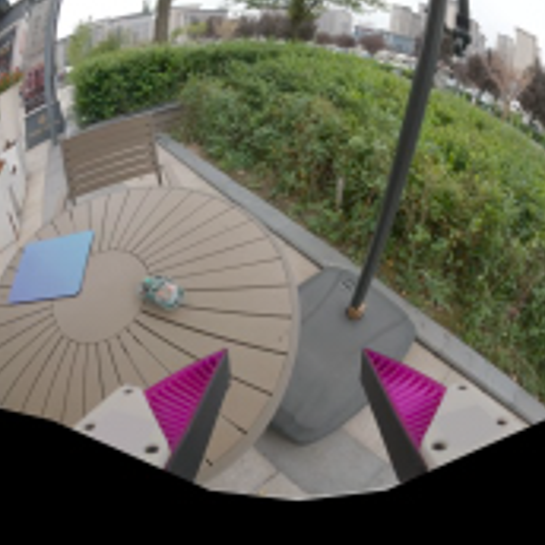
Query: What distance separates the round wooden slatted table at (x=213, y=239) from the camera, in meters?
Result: Roughly 0.612 m
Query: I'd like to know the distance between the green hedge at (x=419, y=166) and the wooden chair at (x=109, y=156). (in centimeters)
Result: Roughly 153.9 cm
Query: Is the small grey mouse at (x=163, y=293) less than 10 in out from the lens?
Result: No
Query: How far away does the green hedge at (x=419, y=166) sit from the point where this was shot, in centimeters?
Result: Roughly 121.6 cm
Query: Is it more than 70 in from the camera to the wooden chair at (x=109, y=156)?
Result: No
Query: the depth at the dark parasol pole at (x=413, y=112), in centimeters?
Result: Roughly 55.3 cm
